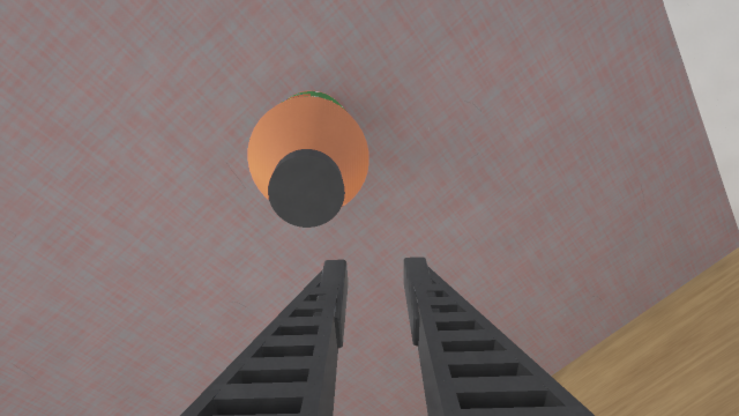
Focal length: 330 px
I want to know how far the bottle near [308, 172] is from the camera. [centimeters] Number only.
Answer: 12.6
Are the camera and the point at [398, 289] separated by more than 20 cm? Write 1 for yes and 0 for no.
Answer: 1
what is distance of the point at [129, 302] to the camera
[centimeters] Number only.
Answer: 33.6
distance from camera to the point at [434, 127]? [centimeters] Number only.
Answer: 31.7
